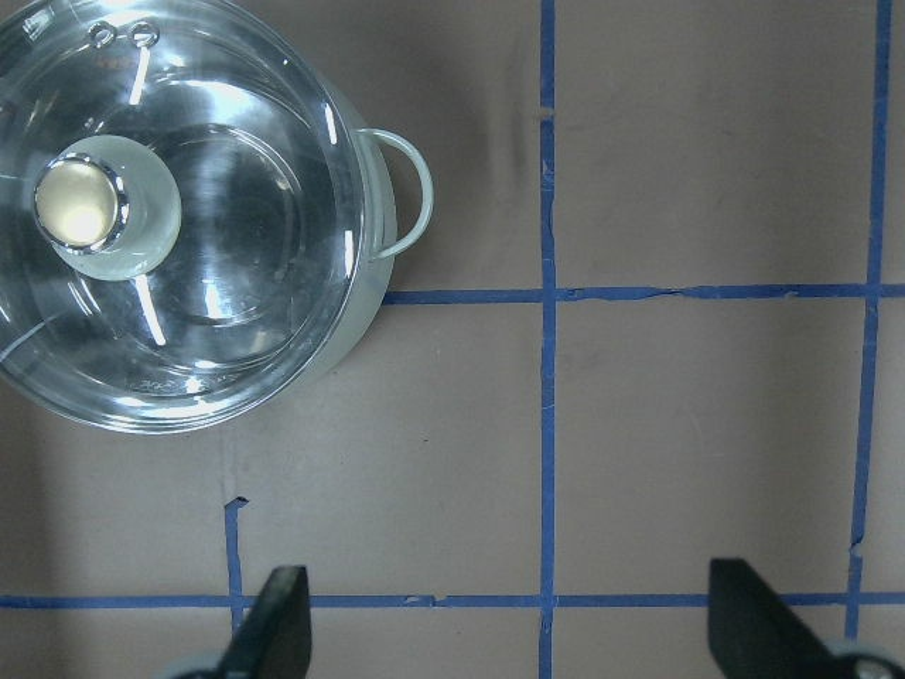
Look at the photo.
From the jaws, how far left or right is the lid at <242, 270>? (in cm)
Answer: Left: 13.6 cm.
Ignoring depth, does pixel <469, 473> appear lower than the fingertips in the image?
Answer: No.
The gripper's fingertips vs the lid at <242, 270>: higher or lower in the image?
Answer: Lower.
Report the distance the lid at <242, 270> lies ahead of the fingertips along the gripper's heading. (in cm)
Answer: 22.7 cm.
